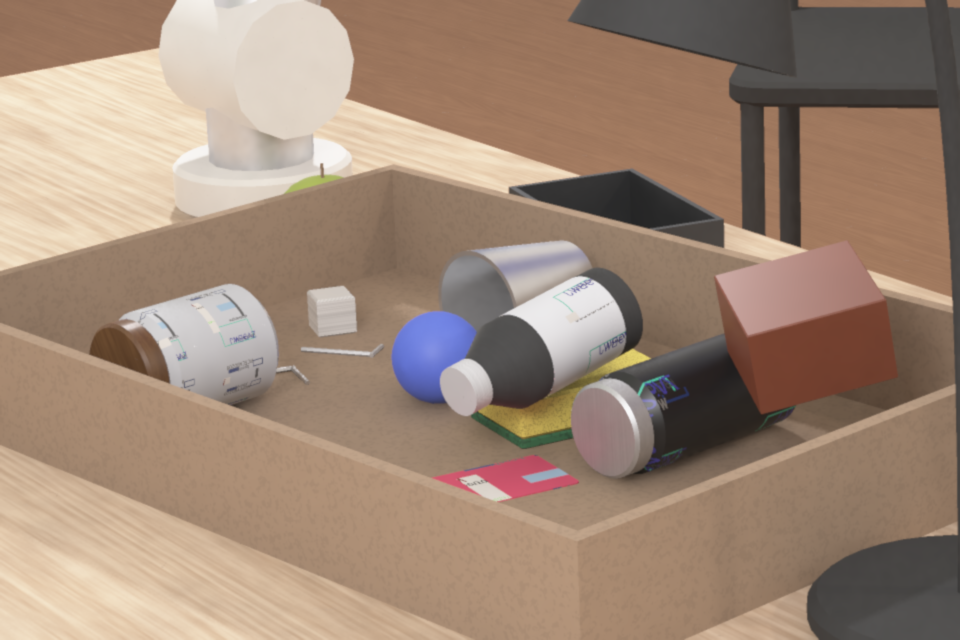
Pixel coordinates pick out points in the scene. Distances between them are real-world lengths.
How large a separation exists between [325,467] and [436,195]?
52.6cm

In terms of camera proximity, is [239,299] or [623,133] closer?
[239,299]

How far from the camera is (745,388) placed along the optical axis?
1.787 metres

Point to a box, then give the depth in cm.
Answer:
[806, 326], 170.9 cm

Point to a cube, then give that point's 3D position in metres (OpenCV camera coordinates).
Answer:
[331, 311], at (-0.098, -0.006, 2.033)

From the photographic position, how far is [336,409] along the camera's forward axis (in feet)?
6.239

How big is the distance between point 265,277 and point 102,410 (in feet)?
1.108

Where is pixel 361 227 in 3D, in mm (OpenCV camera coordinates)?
(-82, -64, 2149)

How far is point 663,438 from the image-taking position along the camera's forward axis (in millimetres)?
1747

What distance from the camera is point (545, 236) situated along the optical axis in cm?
205.3

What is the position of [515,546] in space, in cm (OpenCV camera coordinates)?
(1.8, 11.2, 152.7)

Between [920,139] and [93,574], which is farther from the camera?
[920,139]

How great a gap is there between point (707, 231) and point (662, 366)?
361mm

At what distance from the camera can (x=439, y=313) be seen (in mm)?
1892

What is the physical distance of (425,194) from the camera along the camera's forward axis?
2137 mm

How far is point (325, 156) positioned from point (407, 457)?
22.86 inches

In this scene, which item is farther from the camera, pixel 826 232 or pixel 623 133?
pixel 623 133

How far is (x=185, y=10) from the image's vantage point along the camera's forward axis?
2336mm

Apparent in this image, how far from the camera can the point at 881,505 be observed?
5.399 ft
